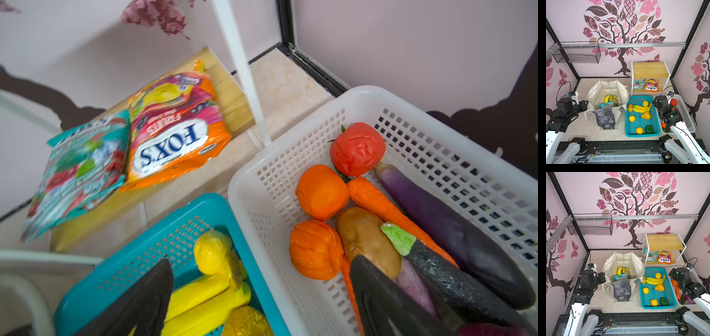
The approach-axis offset between the TCP and the white basket seen at (291,162) is 203 millimetres.
The lateral move that lines the hand up with the white basket seen at (291,162) is 52 millimetres right.
